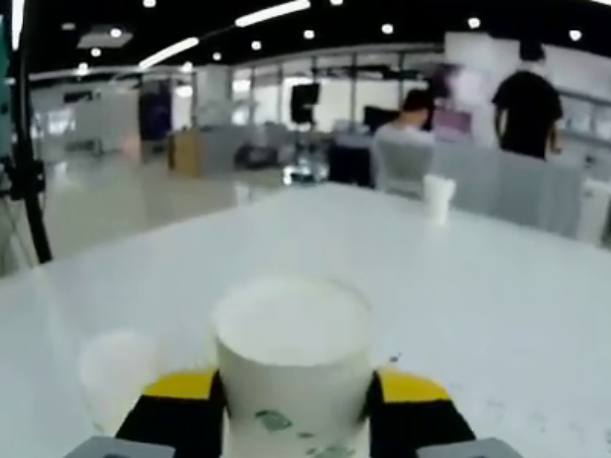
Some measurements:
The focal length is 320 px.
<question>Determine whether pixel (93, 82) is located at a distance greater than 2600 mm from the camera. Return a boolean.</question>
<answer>True</answer>
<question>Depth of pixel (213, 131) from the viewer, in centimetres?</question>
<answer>494.4 cm from the camera.</answer>
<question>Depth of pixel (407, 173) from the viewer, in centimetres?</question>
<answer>It's about 189.9 cm away.</answer>
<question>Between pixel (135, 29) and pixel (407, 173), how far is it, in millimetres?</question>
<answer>Approximately 4872 mm.</answer>
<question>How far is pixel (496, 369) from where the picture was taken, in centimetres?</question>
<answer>The camera is 23.8 cm from pixel (496, 369).</answer>
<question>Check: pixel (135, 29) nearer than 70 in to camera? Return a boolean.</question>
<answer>False</answer>
